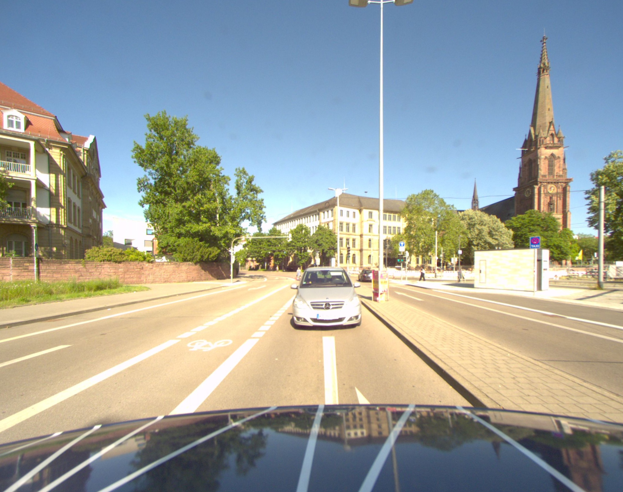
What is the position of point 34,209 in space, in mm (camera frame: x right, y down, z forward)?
(-27492, -3439, 28319)

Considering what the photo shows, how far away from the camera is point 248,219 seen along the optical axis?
36798 millimetres

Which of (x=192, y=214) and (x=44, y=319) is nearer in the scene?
(x=44, y=319)

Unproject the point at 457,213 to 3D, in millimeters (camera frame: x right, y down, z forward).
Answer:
(34213, -7503, 62118)

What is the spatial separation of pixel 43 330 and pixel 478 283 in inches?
918

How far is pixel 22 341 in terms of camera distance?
22.9 ft

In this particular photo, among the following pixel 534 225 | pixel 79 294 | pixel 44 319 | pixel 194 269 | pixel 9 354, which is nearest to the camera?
pixel 9 354

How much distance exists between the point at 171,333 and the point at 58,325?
4860 mm

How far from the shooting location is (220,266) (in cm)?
3664

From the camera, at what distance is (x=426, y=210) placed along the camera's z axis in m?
63.2

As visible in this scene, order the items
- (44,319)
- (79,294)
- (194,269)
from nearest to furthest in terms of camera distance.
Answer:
(44,319) < (79,294) < (194,269)

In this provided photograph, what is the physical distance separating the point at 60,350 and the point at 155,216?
34.3 meters

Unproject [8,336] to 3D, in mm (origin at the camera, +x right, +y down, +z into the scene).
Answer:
(-8440, 2545, 7633)

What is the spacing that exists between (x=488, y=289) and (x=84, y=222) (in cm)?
5193

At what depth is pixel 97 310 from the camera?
443 inches

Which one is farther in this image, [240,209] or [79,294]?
[240,209]

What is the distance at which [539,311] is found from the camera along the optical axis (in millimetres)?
9876

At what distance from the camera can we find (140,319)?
9586 mm

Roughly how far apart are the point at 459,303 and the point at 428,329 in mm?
7234

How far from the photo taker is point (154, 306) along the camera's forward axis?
522 inches

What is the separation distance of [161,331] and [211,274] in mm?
28220

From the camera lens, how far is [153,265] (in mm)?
27215

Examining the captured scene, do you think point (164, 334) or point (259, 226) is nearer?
point (164, 334)
